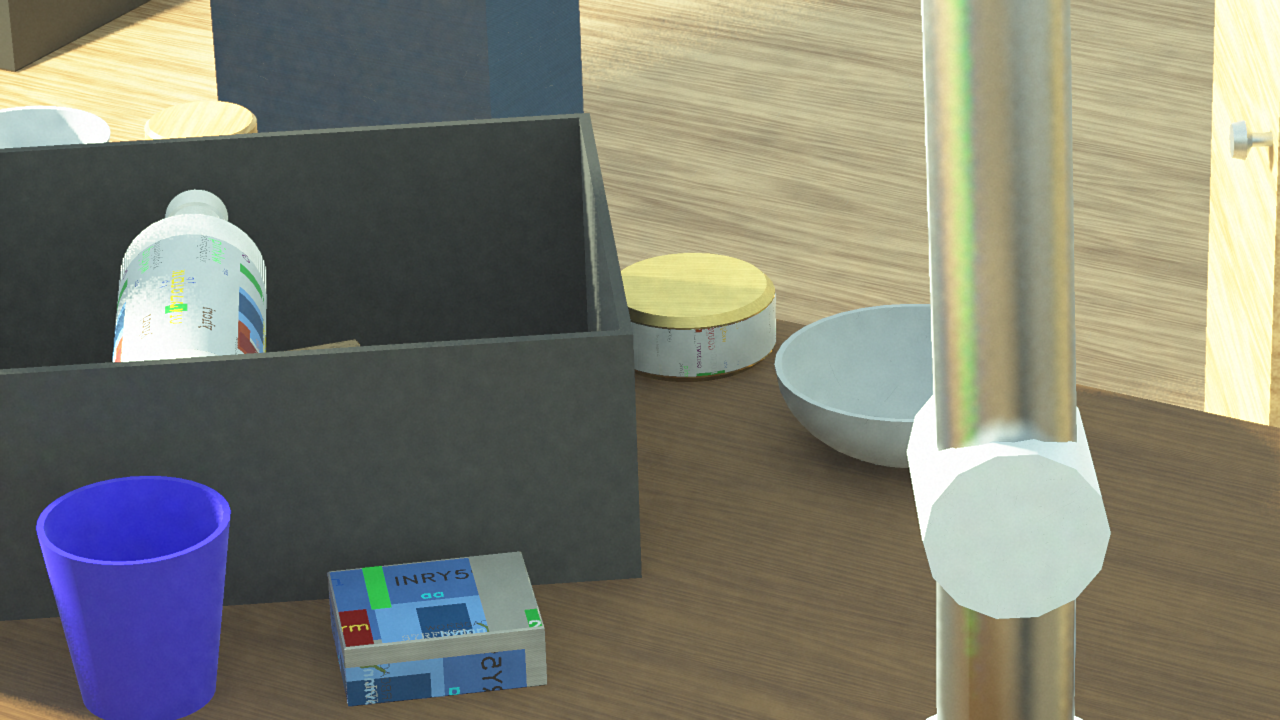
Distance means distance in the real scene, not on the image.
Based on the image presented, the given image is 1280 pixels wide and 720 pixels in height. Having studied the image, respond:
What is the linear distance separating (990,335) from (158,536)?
0.429 m

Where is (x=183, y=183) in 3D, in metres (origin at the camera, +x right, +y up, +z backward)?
(-0.222, 0.086, -2.112)

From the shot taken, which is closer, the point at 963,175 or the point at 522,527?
the point at 963,175

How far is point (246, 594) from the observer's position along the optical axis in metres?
1.923

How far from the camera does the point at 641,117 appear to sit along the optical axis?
4.280 metres

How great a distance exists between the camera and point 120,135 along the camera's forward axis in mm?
4280

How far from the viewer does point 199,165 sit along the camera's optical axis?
6.919 feet

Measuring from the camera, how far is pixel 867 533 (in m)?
1.968

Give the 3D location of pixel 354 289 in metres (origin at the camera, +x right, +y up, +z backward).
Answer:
(-0.141, 0.035, -2.144)

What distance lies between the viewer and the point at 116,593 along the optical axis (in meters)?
1.793

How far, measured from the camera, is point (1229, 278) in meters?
3.253

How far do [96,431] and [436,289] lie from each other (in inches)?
11.96

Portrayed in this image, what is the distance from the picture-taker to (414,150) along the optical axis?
2.115m

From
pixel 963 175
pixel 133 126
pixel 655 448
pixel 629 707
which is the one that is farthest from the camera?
pixel 133 126

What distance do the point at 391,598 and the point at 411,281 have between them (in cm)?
31.3

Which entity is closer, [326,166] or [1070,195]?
[1070,195]

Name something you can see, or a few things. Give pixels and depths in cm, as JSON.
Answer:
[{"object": "box", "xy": [436, 628], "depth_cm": 184.0}]

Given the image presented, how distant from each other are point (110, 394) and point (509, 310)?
0.326 meters
